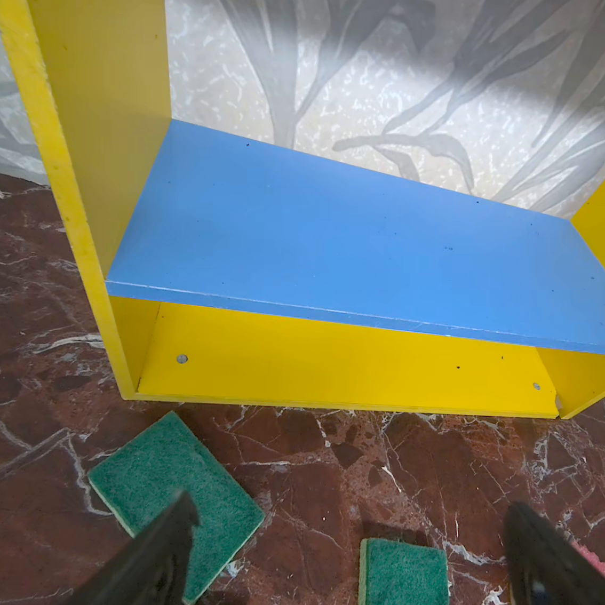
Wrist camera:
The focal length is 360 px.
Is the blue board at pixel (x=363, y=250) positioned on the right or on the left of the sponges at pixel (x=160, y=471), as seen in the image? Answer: right
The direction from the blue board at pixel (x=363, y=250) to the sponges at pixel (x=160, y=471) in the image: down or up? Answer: down
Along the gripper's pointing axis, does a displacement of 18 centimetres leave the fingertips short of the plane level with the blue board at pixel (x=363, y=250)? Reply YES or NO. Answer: YES
